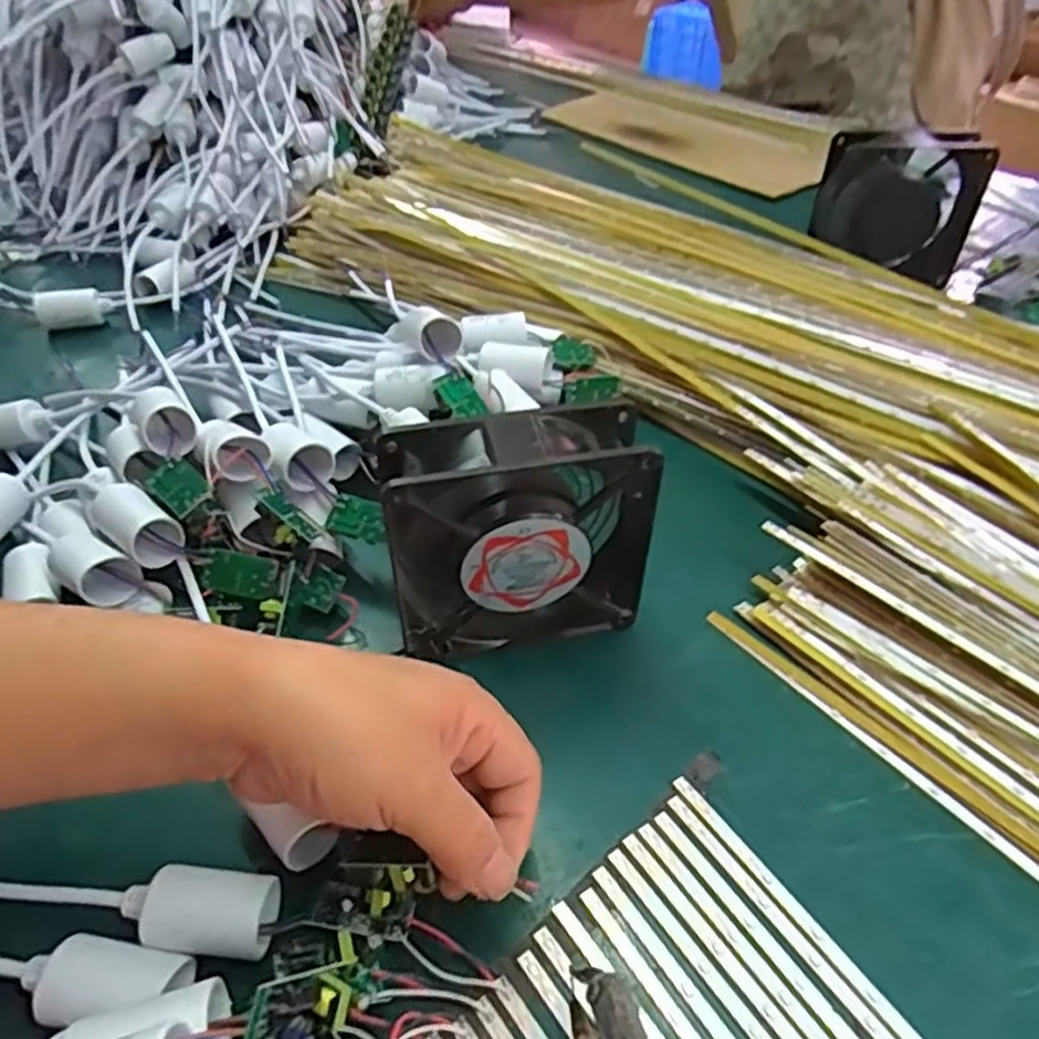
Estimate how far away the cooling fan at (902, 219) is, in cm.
66.6
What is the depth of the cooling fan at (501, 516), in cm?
36.6
